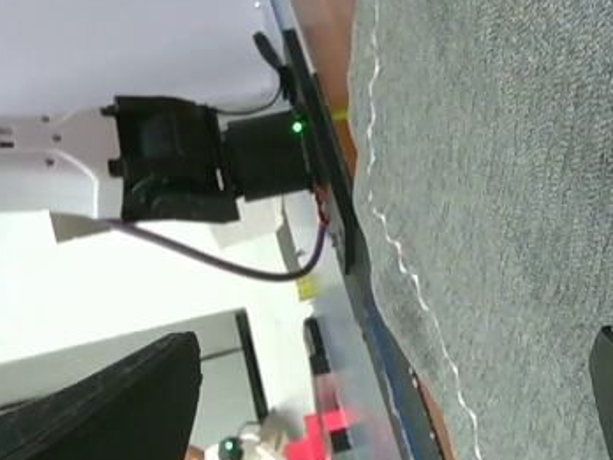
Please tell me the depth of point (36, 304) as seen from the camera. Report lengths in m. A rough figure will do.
2.69 m
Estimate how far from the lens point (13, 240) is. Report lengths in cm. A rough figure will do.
271 cm
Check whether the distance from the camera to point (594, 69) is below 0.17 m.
yes
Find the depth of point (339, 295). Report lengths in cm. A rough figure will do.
63 cm
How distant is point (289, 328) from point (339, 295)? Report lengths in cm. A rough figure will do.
206 cm
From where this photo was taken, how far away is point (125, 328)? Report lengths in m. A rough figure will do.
2.70 m
